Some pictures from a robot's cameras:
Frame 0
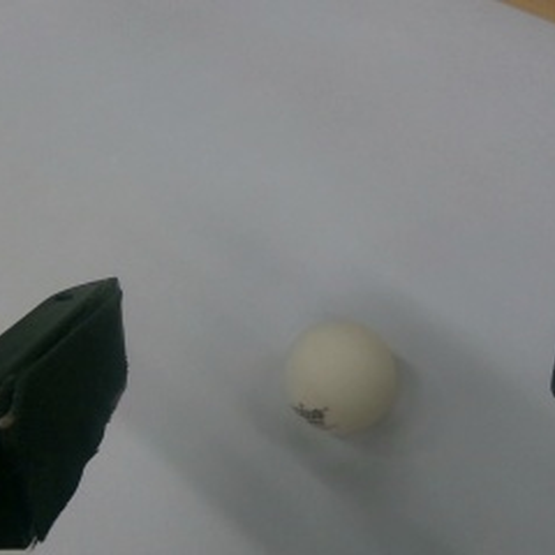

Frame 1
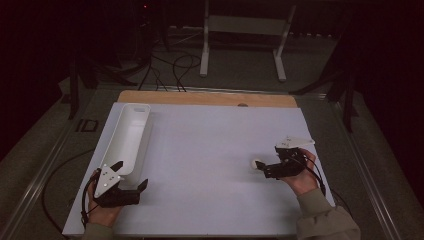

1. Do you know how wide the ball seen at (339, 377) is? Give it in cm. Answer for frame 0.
3.9 cm
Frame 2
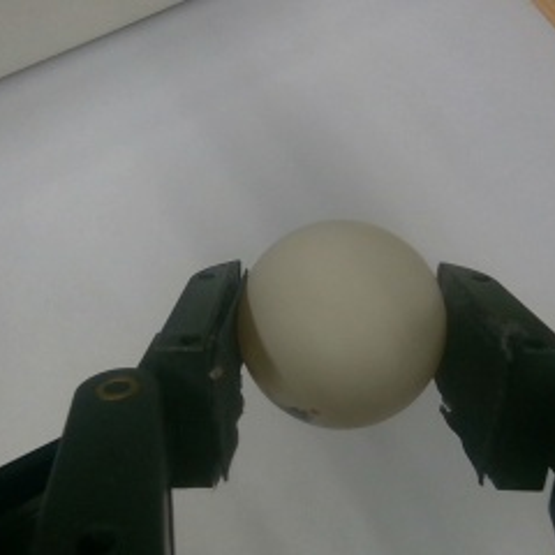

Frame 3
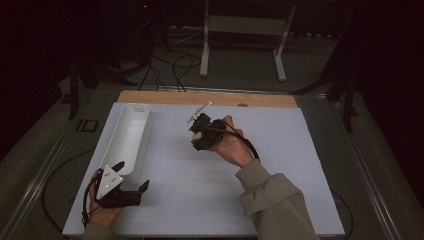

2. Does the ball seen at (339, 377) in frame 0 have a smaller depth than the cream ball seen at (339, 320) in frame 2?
No
